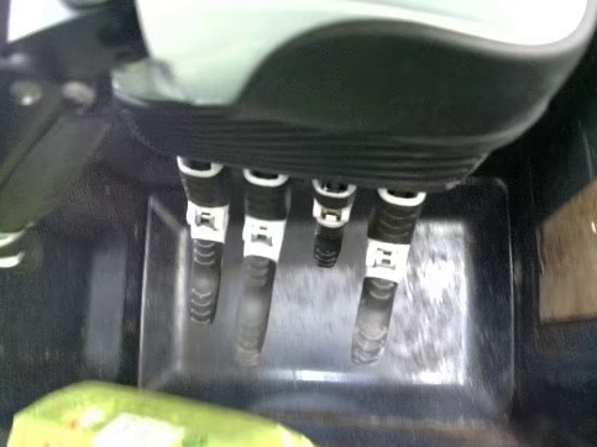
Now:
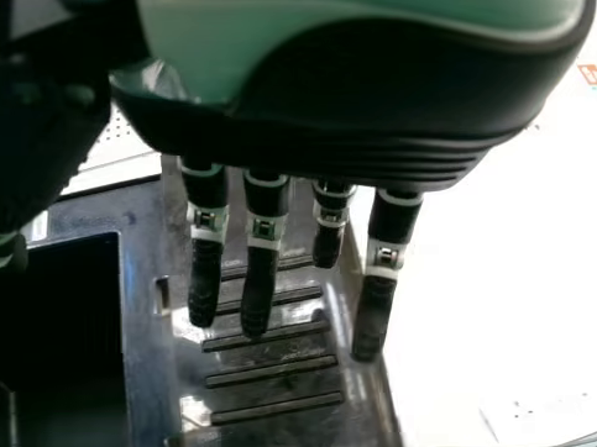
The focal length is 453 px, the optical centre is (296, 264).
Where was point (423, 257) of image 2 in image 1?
out of view
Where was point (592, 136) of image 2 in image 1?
out of view
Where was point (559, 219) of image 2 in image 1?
out of view
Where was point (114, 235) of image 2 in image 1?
out of view
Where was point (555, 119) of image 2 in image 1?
out of view
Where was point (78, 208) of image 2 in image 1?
out of view
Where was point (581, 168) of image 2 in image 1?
out of view
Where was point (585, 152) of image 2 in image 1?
out of view
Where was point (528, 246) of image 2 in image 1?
out of view
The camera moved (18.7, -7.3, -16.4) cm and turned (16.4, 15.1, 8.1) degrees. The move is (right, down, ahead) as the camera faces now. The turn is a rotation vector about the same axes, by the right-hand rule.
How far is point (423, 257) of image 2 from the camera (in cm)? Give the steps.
Match in image 1: out of view, so can't triangulate
Depth by eye ≈ 77.7 cm
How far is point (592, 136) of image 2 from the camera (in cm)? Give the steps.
Match in image 1: out of view, so can't triangulate
Depth by eye ≈ 85.0 cm
